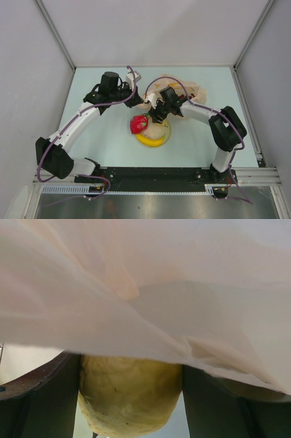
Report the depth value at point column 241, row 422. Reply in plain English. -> It's 65 mm away.
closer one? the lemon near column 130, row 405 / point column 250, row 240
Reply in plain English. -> The lemon near column 130, row 405, I think.
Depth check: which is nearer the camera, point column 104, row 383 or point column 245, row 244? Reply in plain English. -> The nearer one is point column 104, row 383.
